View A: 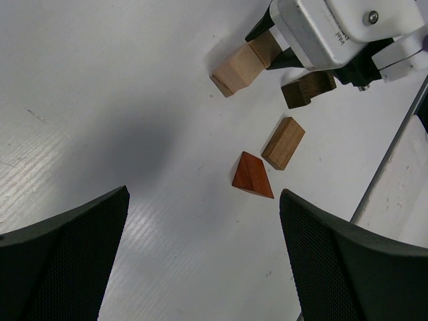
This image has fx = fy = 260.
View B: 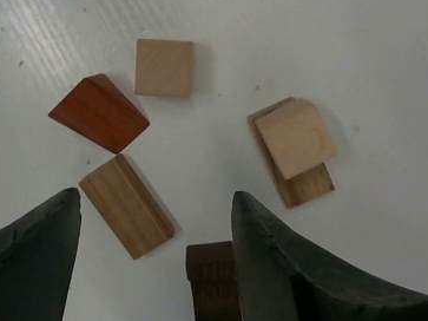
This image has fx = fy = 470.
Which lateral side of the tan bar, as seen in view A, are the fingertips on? left
